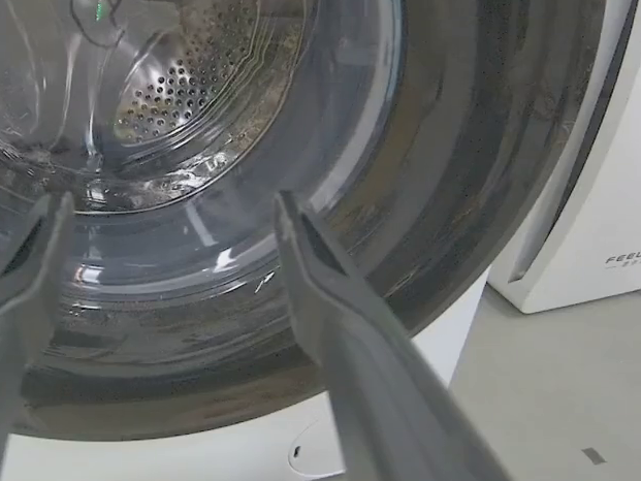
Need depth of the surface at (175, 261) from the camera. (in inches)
approx. 14.5 in
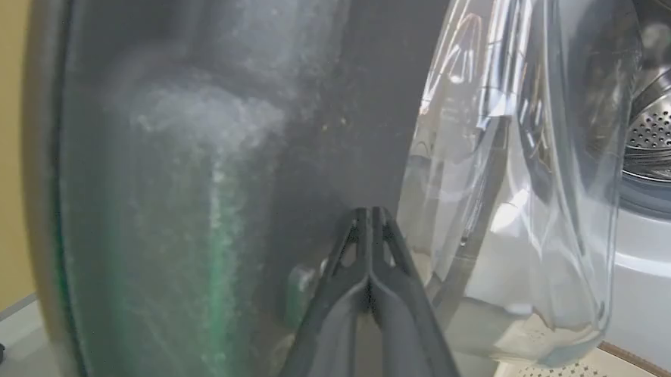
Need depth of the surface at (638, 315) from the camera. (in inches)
approx. 19.3 in
